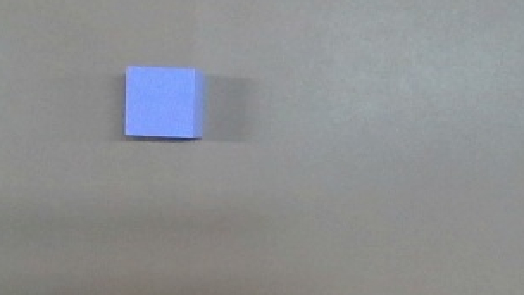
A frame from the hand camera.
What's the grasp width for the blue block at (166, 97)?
6.4 cm
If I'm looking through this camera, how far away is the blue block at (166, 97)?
57.1 cm
